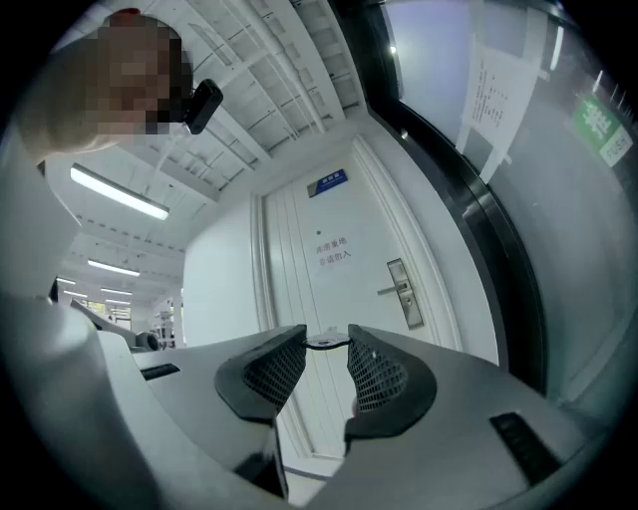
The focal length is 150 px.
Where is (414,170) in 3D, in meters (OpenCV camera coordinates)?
(0.557, -0.486, 0.744)

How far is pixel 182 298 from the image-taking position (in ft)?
4.603

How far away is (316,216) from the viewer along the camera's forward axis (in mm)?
959

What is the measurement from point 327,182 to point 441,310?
99.9cm

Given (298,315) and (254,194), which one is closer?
(298,315)

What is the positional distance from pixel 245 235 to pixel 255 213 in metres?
0.198

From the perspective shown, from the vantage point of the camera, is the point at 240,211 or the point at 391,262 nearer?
the point at 391,262

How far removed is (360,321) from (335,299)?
16.7 cm

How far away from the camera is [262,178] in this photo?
52.28 inches

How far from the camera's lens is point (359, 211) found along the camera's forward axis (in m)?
0.845

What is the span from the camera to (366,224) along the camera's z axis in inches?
31.72

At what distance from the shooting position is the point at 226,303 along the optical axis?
1.033m

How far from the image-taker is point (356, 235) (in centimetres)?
81.2

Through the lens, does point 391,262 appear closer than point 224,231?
Yes

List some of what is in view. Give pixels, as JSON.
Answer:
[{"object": "key", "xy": [322, 342]}]

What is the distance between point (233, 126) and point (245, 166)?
0.483 meters

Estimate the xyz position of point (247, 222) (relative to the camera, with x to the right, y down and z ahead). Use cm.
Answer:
(-61.7, -25.5, 119.5)

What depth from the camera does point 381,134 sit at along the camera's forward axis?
92.4 cm
